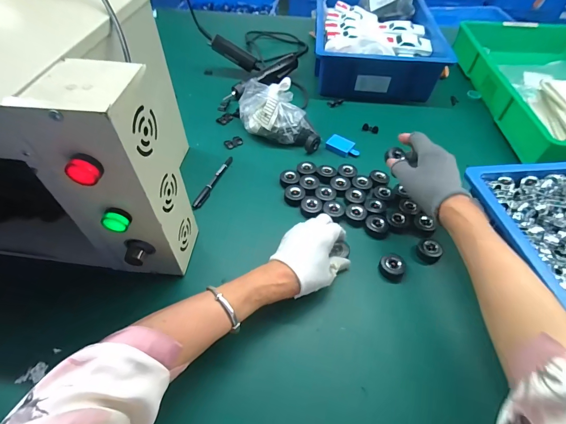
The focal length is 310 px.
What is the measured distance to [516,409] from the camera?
26.6 centimetres

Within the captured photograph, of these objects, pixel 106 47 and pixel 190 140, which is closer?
pixel 106 47

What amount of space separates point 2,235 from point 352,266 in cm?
52.4

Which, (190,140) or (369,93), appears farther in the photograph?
(369,93)

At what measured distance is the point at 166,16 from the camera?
103.8cm

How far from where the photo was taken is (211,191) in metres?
0.556

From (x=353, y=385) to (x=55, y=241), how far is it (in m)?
0.461

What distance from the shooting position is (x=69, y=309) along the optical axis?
473mm

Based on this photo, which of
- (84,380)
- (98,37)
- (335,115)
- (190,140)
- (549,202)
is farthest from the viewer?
(335,115)

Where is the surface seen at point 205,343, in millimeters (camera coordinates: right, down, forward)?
(-86, 146, 342)

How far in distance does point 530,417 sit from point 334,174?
1.373 ft

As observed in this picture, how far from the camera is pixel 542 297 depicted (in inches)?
11.65

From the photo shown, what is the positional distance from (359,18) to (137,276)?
0.828 metres

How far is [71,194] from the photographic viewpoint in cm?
32.5

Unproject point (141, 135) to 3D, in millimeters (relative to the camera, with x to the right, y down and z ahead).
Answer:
(-137, -74, 298)

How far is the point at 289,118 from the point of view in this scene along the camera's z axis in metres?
0.627

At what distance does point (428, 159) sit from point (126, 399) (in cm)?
44.7

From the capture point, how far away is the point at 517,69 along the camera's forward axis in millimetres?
874

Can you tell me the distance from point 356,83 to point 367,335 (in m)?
0.573

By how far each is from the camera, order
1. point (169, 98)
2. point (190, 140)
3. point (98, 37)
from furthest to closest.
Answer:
point (190, 140) > point (169, 98) > point (98, 37)

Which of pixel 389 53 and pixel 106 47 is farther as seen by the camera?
pixel 389 53

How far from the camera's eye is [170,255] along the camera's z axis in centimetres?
41.3

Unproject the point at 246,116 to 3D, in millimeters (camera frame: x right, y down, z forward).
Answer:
(-78, -203, 649)
